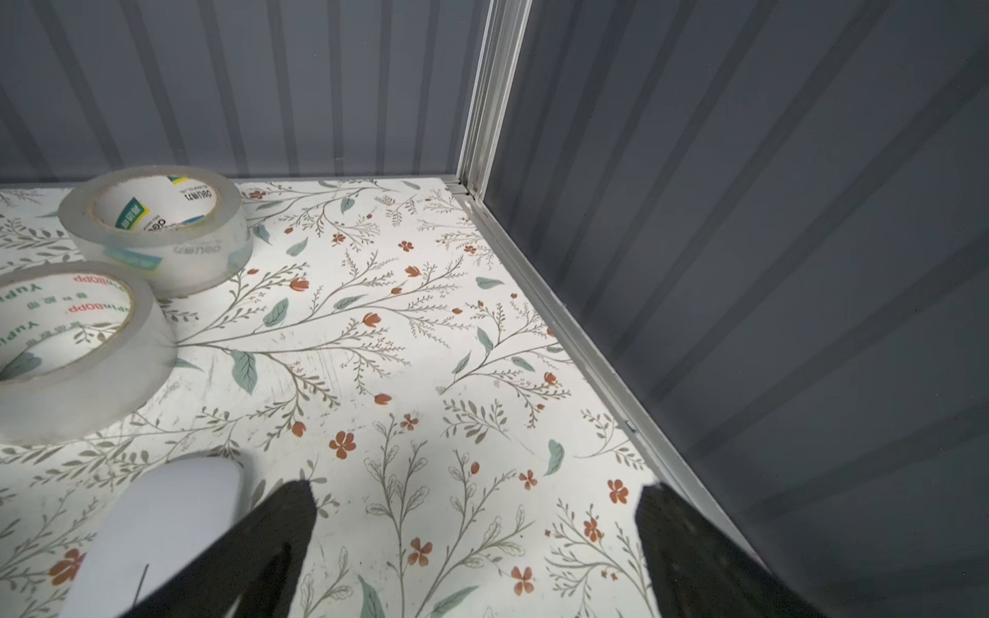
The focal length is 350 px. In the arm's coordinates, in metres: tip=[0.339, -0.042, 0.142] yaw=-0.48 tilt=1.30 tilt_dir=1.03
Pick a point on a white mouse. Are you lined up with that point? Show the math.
White mouse: at (176, 509)
Going straight down, the gripper lands at: (424, 605)
Error right in the image ≈ -0.136 m
Error up in the image ≈ 0.030 m
Image right, in the arm's axes = (cos(yaw), sin(yaw)) = (cos(-0.48), sin(-0.48)) = (0.887, -0.462)
Image up, in the arm's axes = (-sin(yaw), cos(yaw)) = (0.462, 0.887)
Move = error right * image right + error up * image up = -0.136 * (0.887, -0.462) + 0.030 * (0.462, 0.887) = (-0.107, 0.089) m
New position = tip + move = (0.339, -0.042) + (-0.107, 0.089) = (0.232, 0.047) m
Distance to move = sqrt((-0.107)^2 + 0.089^2) = 0.139 m
Lined up (within 0.02 m)? 0.139 >= 0.02, so no
